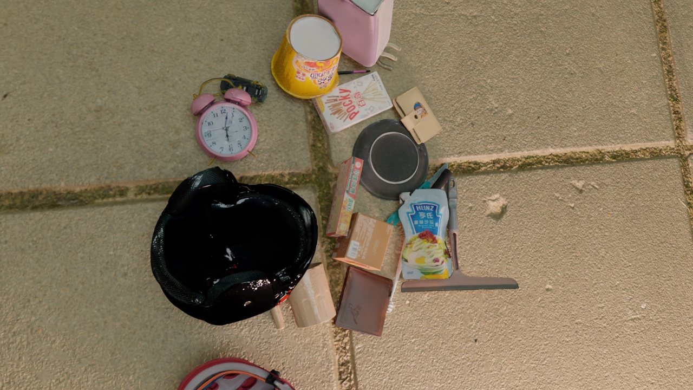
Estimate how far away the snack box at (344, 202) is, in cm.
99.2
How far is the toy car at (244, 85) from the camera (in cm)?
97.7
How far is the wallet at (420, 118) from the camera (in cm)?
108.5
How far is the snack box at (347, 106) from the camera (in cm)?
104.9
